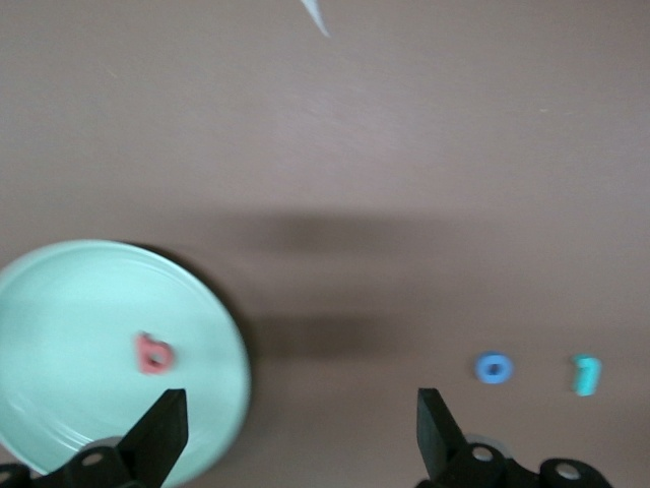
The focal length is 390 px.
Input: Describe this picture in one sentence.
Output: Two black gripper fingers reach in at the bottom over a plain brownish surface, with a pale turquoise plate holding a small red piece on the left and a blue ring-like piece and a small teal piece on the right.
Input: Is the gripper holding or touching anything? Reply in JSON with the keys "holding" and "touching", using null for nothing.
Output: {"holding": null, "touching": null}
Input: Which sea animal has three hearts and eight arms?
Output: An octopus
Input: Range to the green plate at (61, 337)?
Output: 0.30 m
